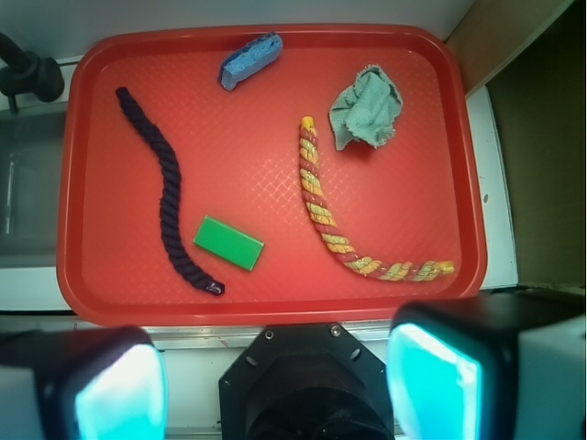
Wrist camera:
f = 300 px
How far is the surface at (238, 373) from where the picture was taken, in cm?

about 27.5 centimeters

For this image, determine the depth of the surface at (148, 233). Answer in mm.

about 297 millimeters

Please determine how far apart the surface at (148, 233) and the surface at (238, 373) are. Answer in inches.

about 6.3 inches

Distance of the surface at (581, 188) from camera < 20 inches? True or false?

true

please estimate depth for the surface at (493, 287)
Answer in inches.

about 12.0 inches

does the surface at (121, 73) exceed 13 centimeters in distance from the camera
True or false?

true

